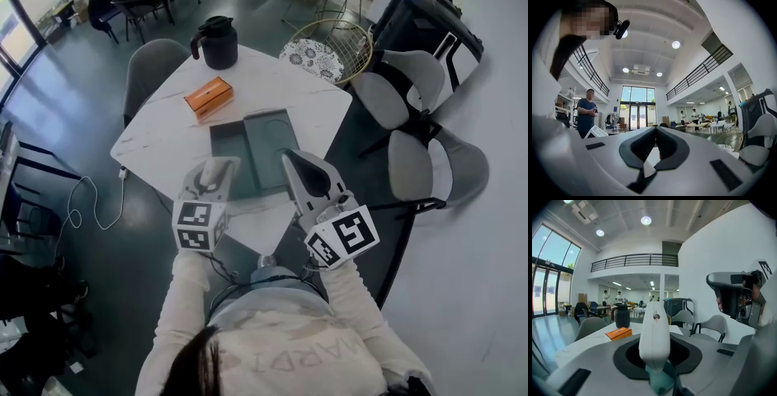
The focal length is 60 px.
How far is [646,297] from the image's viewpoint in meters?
5.944

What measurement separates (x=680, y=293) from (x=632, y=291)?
458.8cm

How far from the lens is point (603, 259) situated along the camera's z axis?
3.219m

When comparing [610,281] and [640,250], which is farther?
[610,281]

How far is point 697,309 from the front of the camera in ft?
4.821

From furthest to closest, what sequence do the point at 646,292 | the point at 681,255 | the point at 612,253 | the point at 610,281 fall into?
the point at 646,292, the point at 610,281, the point at 612,253, the point at 681,255

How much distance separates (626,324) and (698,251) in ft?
7.914

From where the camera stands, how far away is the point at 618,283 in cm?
490.5

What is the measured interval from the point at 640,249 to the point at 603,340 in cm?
436.2

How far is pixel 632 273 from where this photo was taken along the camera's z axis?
3123 mm

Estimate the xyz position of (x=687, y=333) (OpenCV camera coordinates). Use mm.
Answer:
(589, 625, 954)

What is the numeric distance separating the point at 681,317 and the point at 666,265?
282.8 cm

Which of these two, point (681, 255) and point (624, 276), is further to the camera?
point (624, 276)

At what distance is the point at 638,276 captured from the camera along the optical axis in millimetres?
3516

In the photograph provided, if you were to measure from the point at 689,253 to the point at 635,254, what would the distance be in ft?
9.229

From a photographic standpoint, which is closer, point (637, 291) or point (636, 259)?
point (636, 259)

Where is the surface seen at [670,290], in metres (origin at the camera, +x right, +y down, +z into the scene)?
(1.320, -0.649, 5.155)

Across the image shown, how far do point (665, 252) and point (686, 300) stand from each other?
3331 mm

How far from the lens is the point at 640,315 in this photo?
136.14 inches

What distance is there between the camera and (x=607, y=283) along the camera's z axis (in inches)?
186.11

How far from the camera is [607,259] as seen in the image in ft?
10.556

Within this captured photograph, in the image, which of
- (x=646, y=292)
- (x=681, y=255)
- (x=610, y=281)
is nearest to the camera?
(x=681, y=255)

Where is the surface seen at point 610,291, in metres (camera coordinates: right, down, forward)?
(-4.113, -0.676, 5.175)
